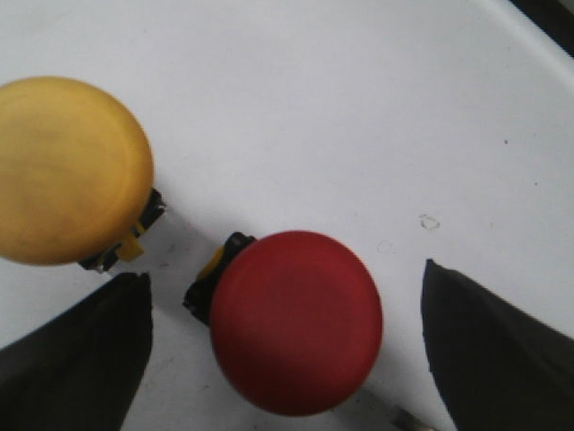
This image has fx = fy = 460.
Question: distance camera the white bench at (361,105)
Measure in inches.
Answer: 7.6 in

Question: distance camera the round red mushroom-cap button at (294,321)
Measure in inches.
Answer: 3.9 in

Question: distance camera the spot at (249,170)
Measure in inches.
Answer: 7.0 in

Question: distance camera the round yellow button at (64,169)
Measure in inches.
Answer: 3.5 in

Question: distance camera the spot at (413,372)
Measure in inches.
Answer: 7.3 in

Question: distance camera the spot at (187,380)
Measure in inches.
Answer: 6.4 in

